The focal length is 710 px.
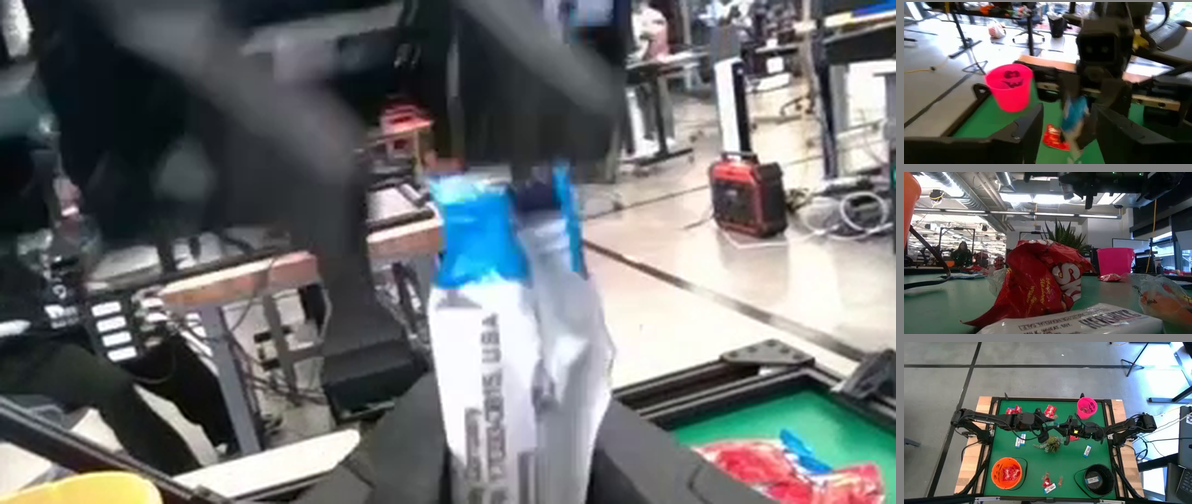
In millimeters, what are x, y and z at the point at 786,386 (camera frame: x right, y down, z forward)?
(294, 118, 618)

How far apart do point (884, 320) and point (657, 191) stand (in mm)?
2749

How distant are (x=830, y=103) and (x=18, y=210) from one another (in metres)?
4.116

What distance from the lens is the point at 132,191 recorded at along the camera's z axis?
0.457 ft

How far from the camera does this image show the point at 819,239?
3.601 m

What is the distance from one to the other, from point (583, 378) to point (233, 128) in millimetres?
65

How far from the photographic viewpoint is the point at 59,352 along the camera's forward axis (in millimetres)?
1950

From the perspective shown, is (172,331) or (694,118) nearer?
(172,331)

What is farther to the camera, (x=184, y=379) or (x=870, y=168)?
(x=870, y=168)

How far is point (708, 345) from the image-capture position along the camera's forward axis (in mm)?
2724

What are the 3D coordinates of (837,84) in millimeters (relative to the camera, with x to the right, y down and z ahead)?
(1946, -832, 3648)

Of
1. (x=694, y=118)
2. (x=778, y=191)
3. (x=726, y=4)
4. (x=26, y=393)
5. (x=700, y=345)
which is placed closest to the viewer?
(x=26, y=393)

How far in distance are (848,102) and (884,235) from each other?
0.743 metres

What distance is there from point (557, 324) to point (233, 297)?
5.860 ft

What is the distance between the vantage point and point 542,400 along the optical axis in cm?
7.5

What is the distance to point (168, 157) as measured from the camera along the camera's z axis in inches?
5.44

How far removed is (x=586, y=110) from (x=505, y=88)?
0.024 m

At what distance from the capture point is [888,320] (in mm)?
2589

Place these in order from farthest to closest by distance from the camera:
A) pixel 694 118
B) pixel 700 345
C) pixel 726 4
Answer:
pixel 694 118 > pixel 726 4 > pixel 700 345

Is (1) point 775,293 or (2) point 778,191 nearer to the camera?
(1) point 775,293

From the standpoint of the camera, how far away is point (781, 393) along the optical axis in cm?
61.8

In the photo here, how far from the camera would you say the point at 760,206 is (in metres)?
3.760

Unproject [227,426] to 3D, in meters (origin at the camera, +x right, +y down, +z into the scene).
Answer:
(-0.670, 0.527, 2.098)
